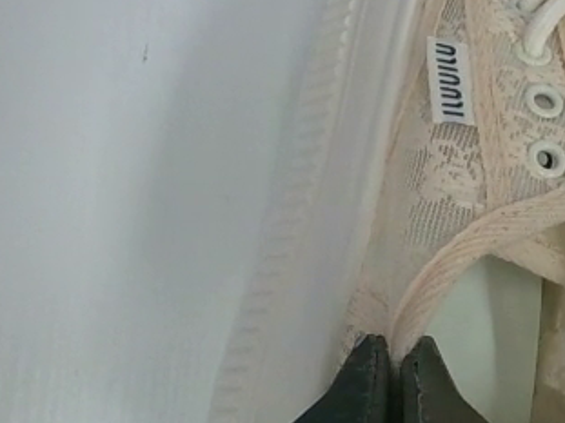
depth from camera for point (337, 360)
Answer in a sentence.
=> The estimated depth of point (337, 360) from the camera is 14.2cm.
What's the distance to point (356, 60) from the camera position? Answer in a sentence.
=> The z-distance from the camera to point (356, 60) is 16.6cm.
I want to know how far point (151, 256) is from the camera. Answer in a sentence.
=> The z-distance from the camera to point (151, 256) is 28.3cm.
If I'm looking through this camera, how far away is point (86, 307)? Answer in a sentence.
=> In camera coordinates, point (86, 307) has a depth of 27.5cm.
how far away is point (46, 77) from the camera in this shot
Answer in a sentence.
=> Along the camera's viewing axis, point (46, 77) is 29.5cm out.
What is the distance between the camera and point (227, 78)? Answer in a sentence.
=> In this image, the depth of point (227, 78) is roughly 30.4cm.
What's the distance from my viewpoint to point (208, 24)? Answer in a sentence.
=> The z-distance from the camera to point (208, 24) is 30.9cm.
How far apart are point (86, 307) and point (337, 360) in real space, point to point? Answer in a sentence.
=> Point (86, 307) and point (337, 360) sit about 15.7cm from each other.
